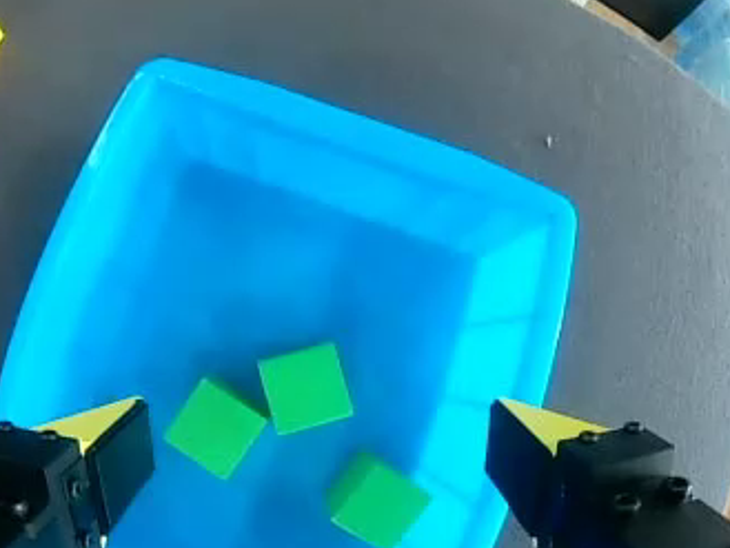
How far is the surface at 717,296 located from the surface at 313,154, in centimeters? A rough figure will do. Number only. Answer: 27
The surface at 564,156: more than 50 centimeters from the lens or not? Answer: no
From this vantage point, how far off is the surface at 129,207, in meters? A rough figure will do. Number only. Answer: 0.18
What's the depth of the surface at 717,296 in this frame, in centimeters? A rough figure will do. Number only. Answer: 25
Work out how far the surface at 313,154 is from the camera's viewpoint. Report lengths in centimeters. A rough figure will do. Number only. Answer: 16
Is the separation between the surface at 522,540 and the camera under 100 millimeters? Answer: no
